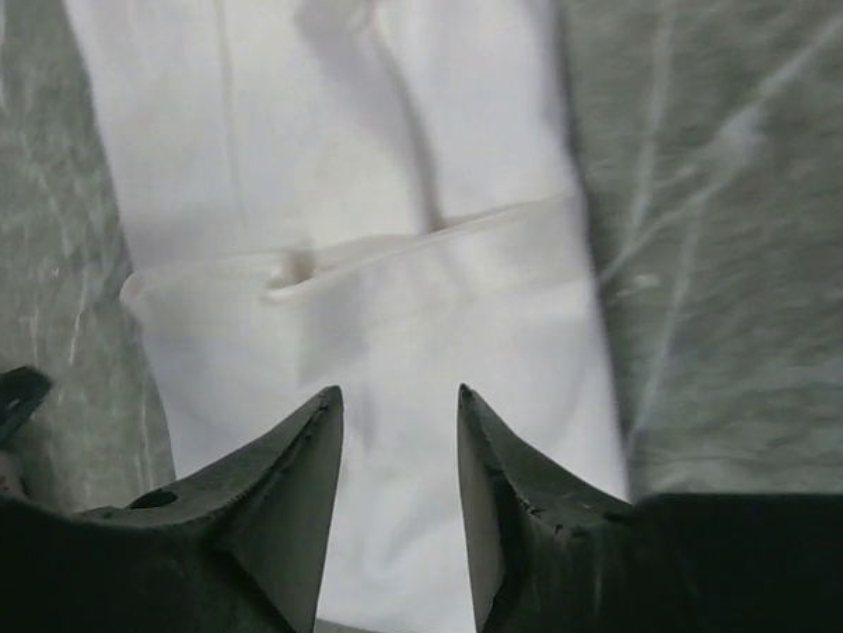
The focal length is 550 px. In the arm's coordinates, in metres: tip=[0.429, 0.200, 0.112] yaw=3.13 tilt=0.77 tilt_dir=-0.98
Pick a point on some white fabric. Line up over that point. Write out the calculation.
White fabric: pixel (352, 203)
Where the gripper would land: (505, 333)
Offset right in the picture: about -0.075 m
Offset up in the picture: about 0.048 m
Picture right, in the arm's axes = (cos(yaw), sin(yaw)) = (cos(3.13), sin(3.13)) = (-1.000, 0.012)
Picture up, in the arm's axes = (-sin(yaw), cos(yaw)) = (-0.012, -1.000)
Move = offset right * picture right + offset up * picture up = -0.075 * (-1.000, 0.012) + 0.048 * (-0.012, -1.000) = (0.074, -0.049) m
Target = tip + move = (0.429, 0.200) + (0.074, -0.049) = (0.503, 0.151) m
Length of the move = sqrt(0.074^2 + (-0.049)^2) = 0.089 m
Lined up before the move (within 0.02 m)? 0.089 >= 0.02, so no
